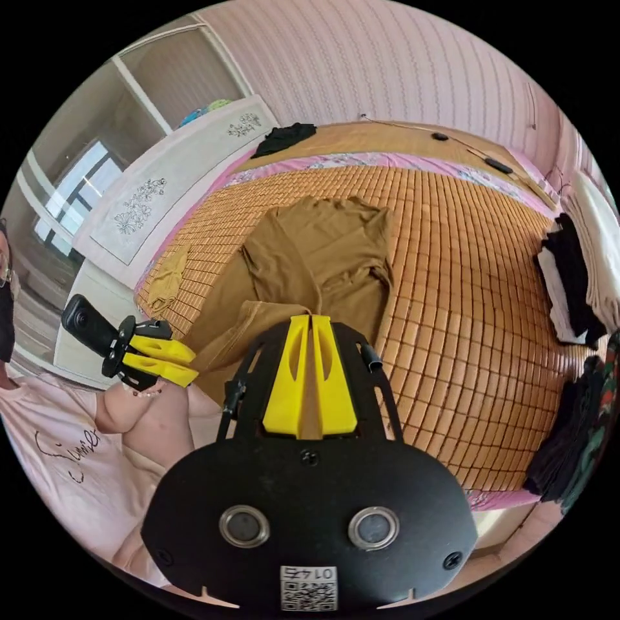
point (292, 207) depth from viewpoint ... 21.1 inches.
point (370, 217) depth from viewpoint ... 16.6 inches.
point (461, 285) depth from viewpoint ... 11.3 inches.
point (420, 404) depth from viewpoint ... 9.2 inches.
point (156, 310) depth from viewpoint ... 21.7 inches.
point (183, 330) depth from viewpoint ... 17.9 inches.
